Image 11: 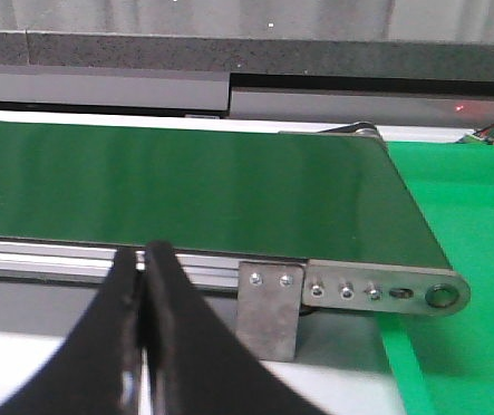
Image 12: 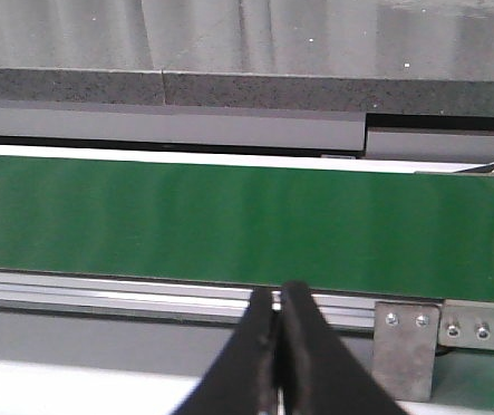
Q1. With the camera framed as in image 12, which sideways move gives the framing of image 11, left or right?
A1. Right.

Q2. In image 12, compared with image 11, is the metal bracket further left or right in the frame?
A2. Right.

